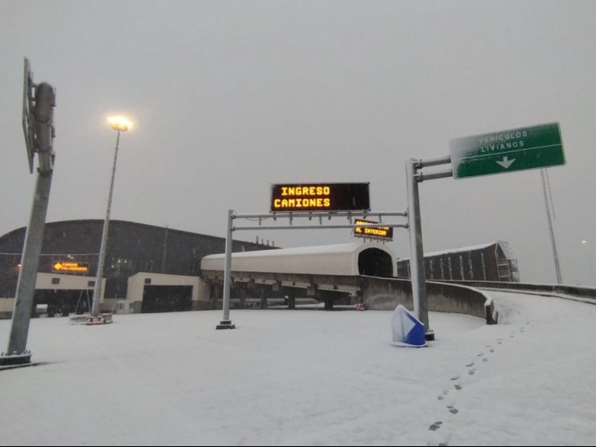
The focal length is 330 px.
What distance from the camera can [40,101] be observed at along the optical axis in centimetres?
773

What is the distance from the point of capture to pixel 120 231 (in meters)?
38.5

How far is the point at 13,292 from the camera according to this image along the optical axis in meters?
32.7

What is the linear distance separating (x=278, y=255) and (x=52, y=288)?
70.4ft

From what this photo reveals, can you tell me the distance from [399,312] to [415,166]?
4.37 meters

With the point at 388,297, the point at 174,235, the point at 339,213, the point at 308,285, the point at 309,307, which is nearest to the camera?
the point at 339,213

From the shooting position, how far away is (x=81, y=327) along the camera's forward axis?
1717 cm

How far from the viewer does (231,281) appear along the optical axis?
1474 inches

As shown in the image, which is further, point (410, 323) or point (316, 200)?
point (316, 200)

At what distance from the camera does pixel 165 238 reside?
41.7 meters

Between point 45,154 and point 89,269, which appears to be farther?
point 89,269

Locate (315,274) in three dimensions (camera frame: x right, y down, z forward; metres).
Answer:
(1.65, 4.35, 28.01)

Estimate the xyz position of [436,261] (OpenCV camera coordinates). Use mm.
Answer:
(16811, 4627, 38181)

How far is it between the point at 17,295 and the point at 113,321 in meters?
17.1

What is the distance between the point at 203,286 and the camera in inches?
1664

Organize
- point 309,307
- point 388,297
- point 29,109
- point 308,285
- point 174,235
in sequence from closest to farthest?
point 29,109, point 388,297, point 308,285, point 309,307, point 174,235

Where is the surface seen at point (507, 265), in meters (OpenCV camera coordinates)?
(21.24, 4.22, 31.40)

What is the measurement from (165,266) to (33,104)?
35.4 m

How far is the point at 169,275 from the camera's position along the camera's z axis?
3917 cm

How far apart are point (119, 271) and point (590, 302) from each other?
39.7 metres

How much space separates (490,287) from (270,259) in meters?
19.3

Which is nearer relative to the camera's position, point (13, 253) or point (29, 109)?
point (29, 109)

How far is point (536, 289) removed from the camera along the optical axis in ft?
64.9
